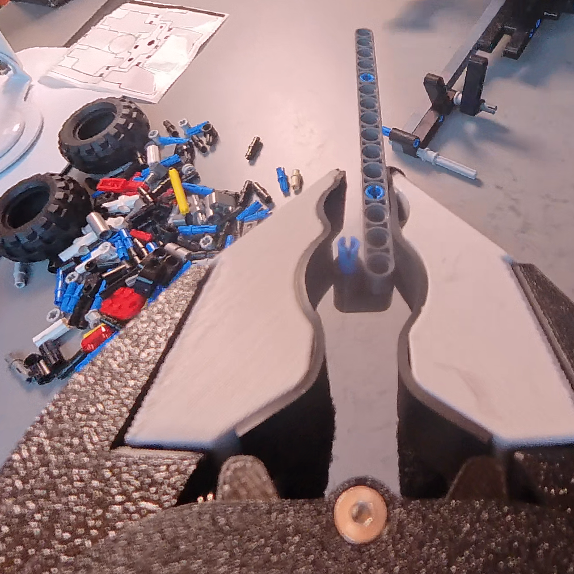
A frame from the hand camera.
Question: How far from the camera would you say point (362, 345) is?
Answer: Maybe 0.204 m.

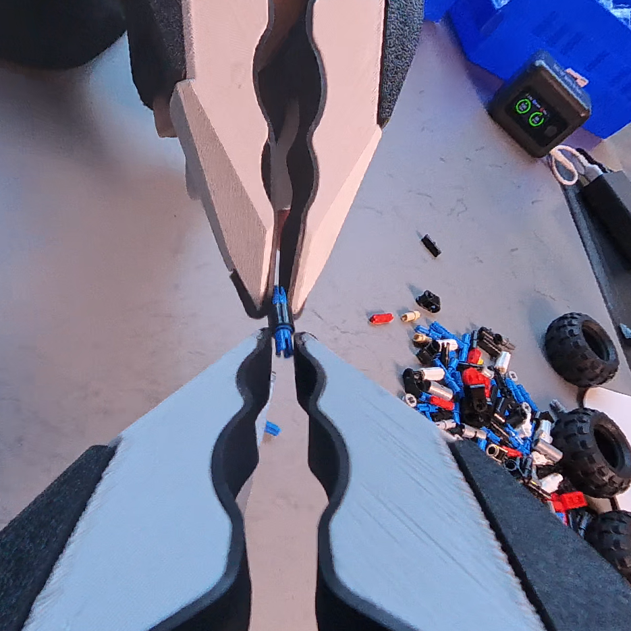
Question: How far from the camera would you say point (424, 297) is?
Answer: Maybe 0.339 m.

